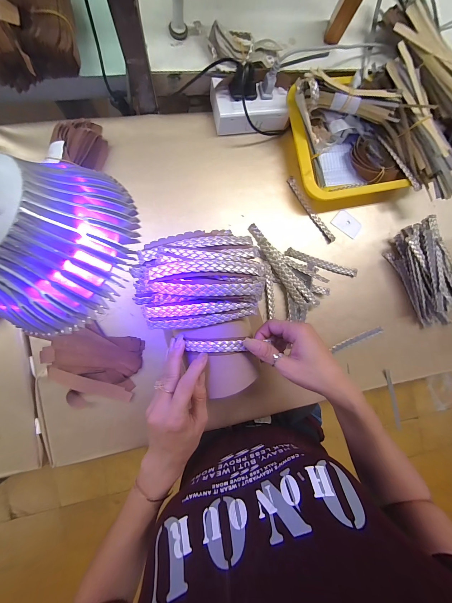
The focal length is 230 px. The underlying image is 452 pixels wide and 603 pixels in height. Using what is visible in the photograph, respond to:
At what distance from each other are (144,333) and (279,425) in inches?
10.62

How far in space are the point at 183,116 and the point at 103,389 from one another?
0.465 meters

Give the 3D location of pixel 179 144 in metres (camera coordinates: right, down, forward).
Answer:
(-0.079, -0.265, 0.390)

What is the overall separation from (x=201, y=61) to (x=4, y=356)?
54.7 cm

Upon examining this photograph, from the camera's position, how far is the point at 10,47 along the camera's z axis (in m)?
0.281

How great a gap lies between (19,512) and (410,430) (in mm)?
1888

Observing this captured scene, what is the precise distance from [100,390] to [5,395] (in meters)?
0.144

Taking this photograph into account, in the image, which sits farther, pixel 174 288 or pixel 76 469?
pixel 76 469

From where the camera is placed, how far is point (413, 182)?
390 millimetres

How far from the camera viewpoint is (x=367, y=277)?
1.383 ft

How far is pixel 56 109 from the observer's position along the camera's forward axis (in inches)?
19.34

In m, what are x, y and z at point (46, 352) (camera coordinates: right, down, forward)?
(-0.272, 0.078, 0.350)

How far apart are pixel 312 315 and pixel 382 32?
48.1 cm

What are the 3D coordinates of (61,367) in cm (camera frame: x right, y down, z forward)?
(-24.3, 9.8, 34.0)

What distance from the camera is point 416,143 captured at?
37.6 cm

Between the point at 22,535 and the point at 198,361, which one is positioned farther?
the point at 22,535

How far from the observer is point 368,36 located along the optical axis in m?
0.389

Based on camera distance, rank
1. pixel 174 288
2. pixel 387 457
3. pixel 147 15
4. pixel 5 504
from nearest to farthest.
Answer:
pixel 174 288
pixel 387 457
pixel 147 15
pixel 5 504

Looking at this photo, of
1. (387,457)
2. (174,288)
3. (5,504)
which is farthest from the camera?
(5,504)

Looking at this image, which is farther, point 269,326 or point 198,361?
point 269,326

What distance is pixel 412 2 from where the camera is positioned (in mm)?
343

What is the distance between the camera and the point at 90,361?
34.5 centimetres

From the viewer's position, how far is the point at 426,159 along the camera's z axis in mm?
370
